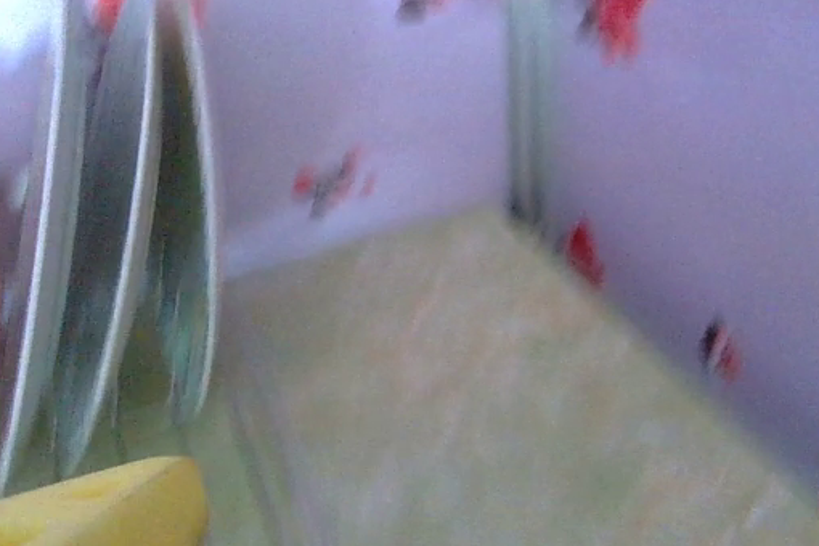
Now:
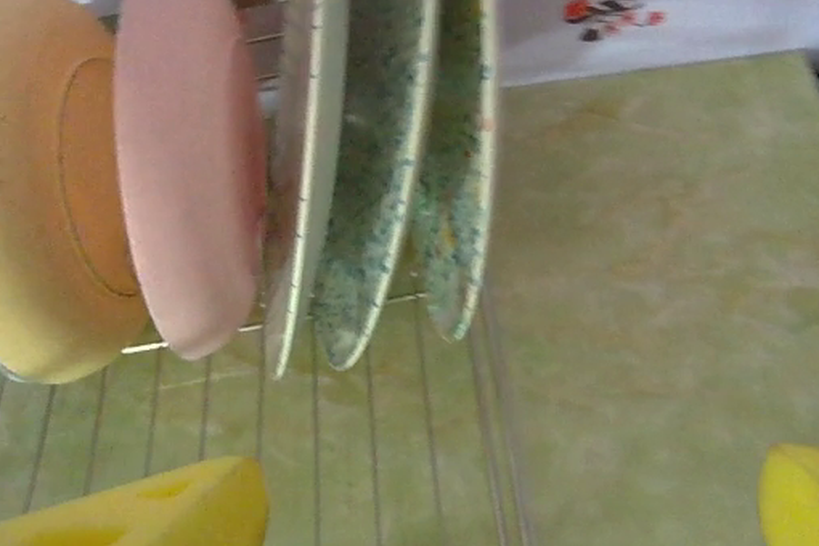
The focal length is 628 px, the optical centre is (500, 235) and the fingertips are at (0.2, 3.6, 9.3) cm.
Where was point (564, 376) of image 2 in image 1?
[343, 451]
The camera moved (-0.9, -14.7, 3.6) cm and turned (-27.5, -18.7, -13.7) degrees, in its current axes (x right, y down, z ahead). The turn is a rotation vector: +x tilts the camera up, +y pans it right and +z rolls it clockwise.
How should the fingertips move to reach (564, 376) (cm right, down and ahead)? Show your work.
Same point in image 1: (343, 451)
Lens distortion: small
Without the rotation = (343, 451) rotated by (27.5, 18.7, 13.7) degrees = (547, 123)
Shift in y = 123 − 376 = -253 px
Pixels from centre = 123 − 235 = -112 px
Depth = (focal length × move down − pixels from centre × move ahead) / shift = (628 × (-14.7) − (-112) × 3.6) / (-253) = (-9231.6 − (-403.2)) / (-253) = -8828.4 / (-253) = 34.9 cm
Right of the camera = (x − centre x) × depth / focal length = (564 − 500) × 34.9 / 628 = 3.6 cm
Down from the camera = (y − centre y) × depth / focal length = (376 − 235) × 34.9 / 628 = 7.8 cm
Offset = (right, down, depth) − fingertips = (3.6, 7.8, 34.9) − (0.2, 3.6, 9.3) = (3.4, 4.2, 25.6) cm
Between the fingers? no
